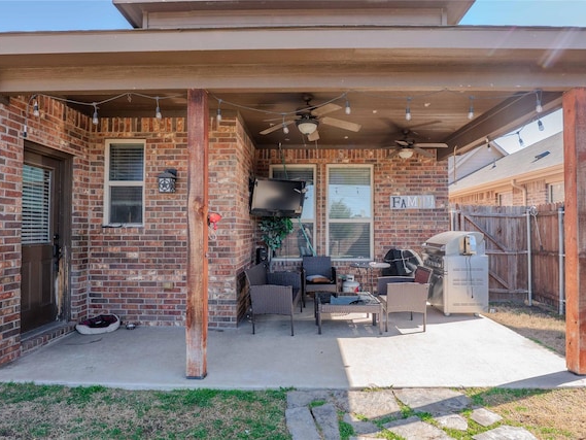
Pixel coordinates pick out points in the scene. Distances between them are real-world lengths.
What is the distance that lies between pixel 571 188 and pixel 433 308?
127 inches

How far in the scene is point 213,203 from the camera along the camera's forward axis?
479 cm

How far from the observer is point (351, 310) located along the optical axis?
14.5 ft

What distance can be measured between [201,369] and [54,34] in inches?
126

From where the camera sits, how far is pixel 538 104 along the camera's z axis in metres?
3.52

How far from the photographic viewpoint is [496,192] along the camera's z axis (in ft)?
37.7

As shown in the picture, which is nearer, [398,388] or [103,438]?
[103,438]

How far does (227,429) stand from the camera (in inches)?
95.7

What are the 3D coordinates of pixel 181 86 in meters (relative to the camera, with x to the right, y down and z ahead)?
(-1.06, -1.27, 3.31)

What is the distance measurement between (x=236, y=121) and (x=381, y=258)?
3677 mm

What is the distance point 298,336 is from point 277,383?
4.40 feet

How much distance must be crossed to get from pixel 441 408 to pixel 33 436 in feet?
9.58

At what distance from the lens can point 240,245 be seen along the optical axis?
510 cm

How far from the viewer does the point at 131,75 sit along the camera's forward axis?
3345mm

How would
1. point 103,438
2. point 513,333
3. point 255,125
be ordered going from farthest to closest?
point 255,125 > point 513,333 > point 103,438

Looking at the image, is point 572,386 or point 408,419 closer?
point 408,419

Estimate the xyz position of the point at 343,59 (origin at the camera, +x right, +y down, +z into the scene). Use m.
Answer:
(0.46, -1.45, 3.13)

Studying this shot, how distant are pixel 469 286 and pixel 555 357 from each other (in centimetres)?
173

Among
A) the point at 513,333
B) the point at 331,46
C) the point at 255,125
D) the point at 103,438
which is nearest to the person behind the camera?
the point at 103,438

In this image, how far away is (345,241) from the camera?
668 cm

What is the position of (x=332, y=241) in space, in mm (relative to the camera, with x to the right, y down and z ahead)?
(756, 418, 6680)

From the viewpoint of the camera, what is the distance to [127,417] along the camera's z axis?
2.58m
